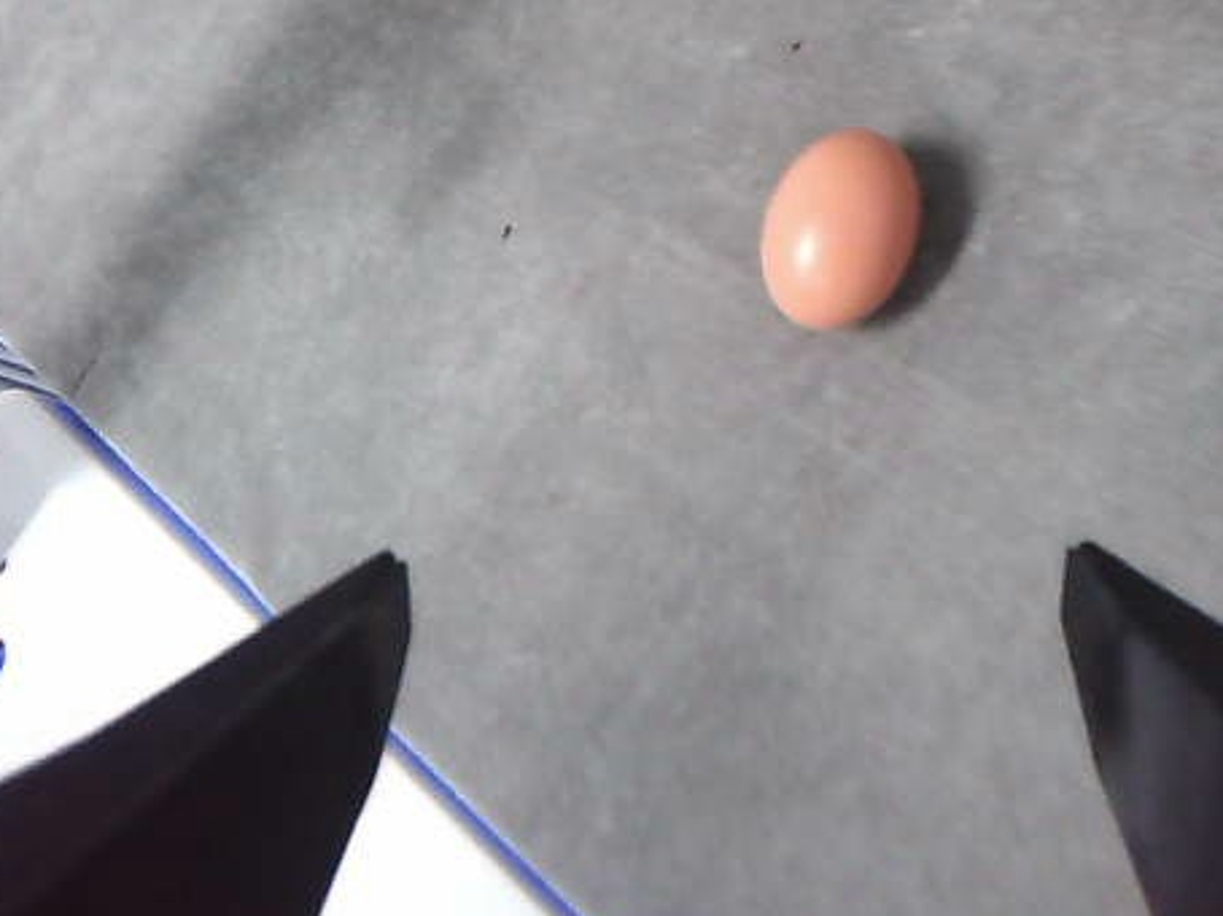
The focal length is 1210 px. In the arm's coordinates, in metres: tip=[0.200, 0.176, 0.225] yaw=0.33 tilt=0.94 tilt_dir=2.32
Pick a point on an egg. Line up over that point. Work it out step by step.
Egg: pixel (841, 219)
Going straight down, the gripper lands at: (1154, 768)
Gap right in the picture ≈ -0.054 m
Gap up in the picture ≈ 0.139 m
Picture right, in the arm's axes = (cos(yaw), sin(yaw)) = (cos(0.33), sin(0.33)) = (0.946, 0.324)
Picture up, in the arm's axes = (-sin(yaw), cos(yaw)) = (-0.324, 0.946)
Move = gap right × picture right + gap up × picture up = -0.054 × (0.946, 0.324) + 0.139 × (-0.324, 0.946) = (-0.096, 0.114) m
Target = tip + move = (0.200, 0.176) + (-0.096, 0.114) = (0.104, 0.290) m
Length of the move = √((-0.096)² + 0.114²) = 0.149 m
Lined up to begin with (within 0.02 m)? 0.149 ≥ 0.02, so no
